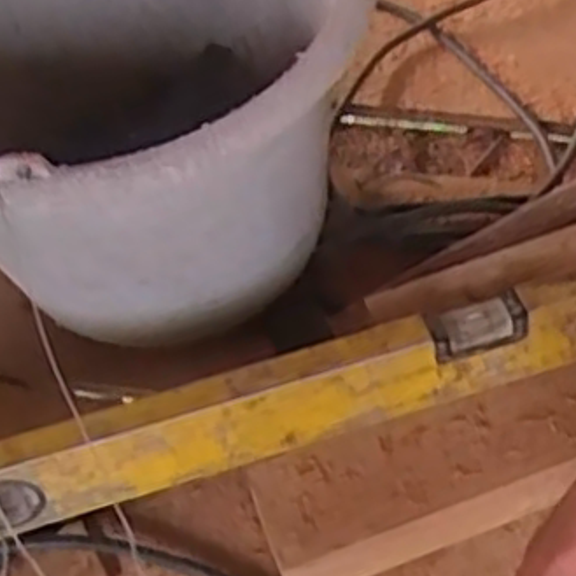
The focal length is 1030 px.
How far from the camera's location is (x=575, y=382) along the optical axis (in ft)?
1.717

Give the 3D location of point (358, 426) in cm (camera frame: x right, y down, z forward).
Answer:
(3.5, 7.0, 51.6)

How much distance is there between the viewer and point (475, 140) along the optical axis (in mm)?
708

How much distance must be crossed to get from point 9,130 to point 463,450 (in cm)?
31.5

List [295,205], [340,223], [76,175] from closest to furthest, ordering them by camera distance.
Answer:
[76,175]
[295,205]
[340,223]

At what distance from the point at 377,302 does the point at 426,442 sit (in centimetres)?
7.8

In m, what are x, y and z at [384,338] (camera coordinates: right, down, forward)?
(0.047, 0.025, 0.496)

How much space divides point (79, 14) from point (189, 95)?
0.081 meters

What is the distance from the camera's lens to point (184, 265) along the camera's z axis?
511mm

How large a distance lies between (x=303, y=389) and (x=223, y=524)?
100 millimetres

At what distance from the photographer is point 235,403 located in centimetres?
48.1

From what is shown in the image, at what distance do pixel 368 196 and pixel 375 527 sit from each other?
24.5 cm

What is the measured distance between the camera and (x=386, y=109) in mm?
723

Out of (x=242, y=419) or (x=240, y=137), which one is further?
(x=242, y=419)

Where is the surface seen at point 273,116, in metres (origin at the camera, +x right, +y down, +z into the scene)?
(-0.006, -0.072, 0.432)

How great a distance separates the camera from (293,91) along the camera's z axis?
0.438 metres

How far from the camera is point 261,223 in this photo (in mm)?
526

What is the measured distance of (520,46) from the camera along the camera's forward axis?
750 mm

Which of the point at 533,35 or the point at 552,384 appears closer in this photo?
the point at 552,384

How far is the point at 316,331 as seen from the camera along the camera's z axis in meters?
0.595

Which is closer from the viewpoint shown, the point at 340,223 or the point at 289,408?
the point at 289,408

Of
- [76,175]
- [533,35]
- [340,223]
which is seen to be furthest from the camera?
[533,35]

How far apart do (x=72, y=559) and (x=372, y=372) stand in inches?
7.16
